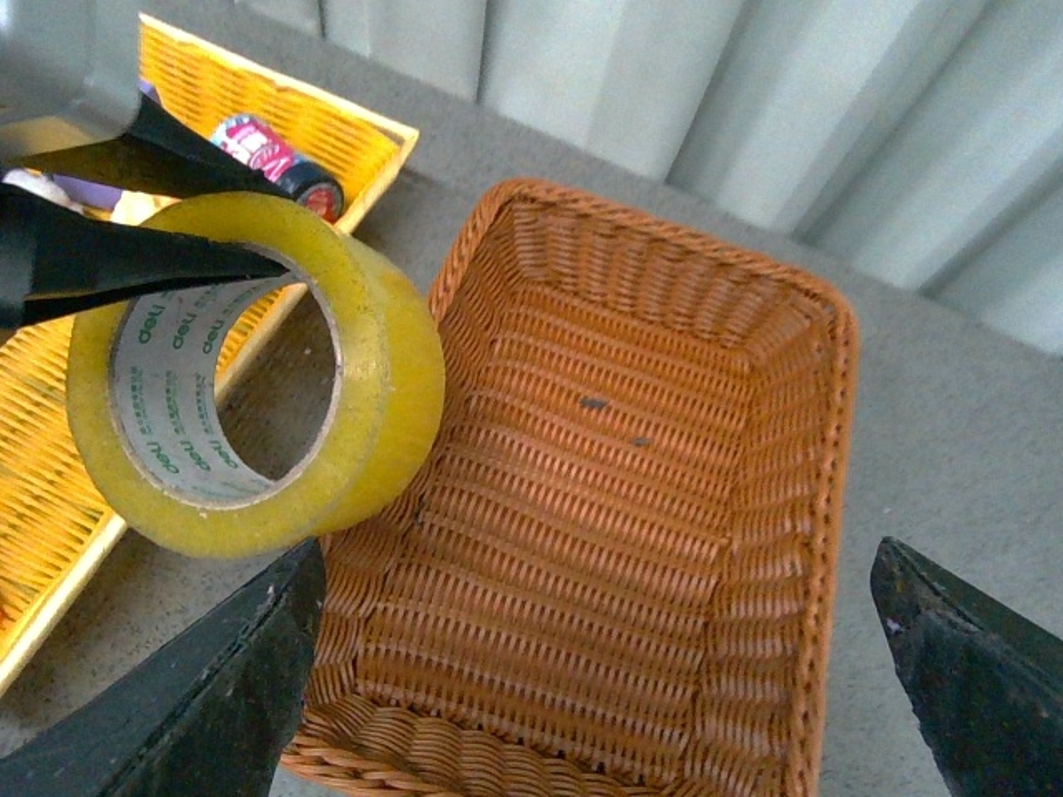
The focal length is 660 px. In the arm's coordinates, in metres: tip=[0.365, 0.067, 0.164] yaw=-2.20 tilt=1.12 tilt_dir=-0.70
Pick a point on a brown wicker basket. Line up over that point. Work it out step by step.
Brown wicker basket: at (585, 610)
Spot straight below the gripper: (466, 744)
Gap right in the image ~ 0.058 m
Gap up in the image ~ 0.066 m
Image right, in the arm's axes = (cos(yaw), sin(yaw)) = (cos(-2.20), sin(-2.20)) = (-0.589, -0.808)
Image up, in the arm's axes = (-sin(yaw), cos(yaw)) = (0.808, -0.589)
Move = gap right * image right + gap up * image up = 0.058 * (-0.589, -0.808) + 0.066 * (0.808, -0.589) = (0.019, -0.086) m
New position = tip + move = (0.365, 0.067) + (0.019, -0.086) = (0.384, -0.019) m
Length of the move = sqrt(0.019**2 + (-0.086)**2) = 0.088 m
Already lined up (within 0.02 m)? 0.088 >= 0.02, so no
